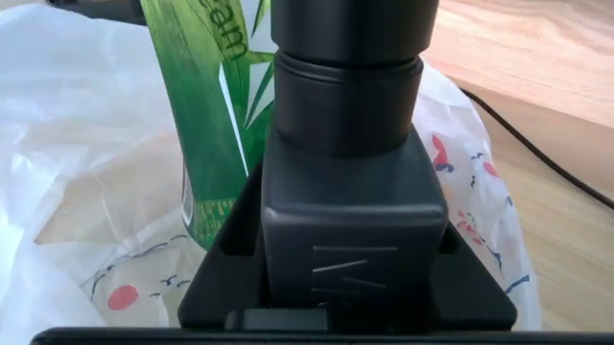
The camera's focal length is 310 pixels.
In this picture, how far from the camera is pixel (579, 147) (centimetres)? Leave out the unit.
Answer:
29.3
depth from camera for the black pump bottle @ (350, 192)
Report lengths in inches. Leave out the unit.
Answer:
2.5
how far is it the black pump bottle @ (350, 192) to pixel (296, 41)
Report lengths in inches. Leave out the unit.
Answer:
1.2
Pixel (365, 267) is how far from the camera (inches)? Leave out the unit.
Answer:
2.6
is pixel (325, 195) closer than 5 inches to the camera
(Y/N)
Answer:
Y
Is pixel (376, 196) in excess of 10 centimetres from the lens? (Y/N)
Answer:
N
